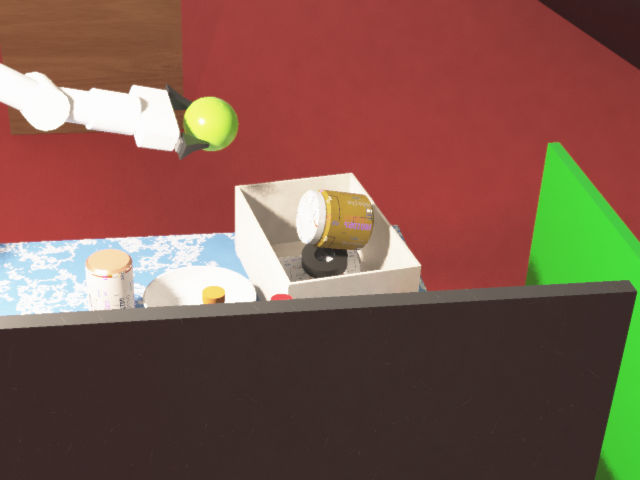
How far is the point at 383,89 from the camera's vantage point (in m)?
4.62

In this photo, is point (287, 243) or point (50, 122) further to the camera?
point (287, 243)

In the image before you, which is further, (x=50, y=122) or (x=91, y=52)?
(x=91, y=52)

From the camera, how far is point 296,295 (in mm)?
1512

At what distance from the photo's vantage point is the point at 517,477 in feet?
3.62

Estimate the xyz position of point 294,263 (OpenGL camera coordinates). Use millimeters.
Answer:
(-40, -36, -1672)

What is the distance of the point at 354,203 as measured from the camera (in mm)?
1616

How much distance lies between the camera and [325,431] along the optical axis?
3.376 feet

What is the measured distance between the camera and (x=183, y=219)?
11.775 feet

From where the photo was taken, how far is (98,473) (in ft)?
3.31

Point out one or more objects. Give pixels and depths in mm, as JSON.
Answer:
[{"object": "can", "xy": [110, 280], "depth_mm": 1511}]

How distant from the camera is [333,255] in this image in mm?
1673

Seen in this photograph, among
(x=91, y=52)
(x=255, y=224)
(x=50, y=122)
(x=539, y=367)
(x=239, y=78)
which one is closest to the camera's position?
(x=539, y=367)

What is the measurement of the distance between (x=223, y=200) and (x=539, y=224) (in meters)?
1.92

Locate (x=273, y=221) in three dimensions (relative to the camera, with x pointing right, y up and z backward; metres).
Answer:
(-0.077, 0.031, -1.793)

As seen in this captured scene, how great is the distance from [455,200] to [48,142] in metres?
1.53

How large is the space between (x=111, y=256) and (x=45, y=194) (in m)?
2.26

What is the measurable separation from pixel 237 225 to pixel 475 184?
2.25 metres
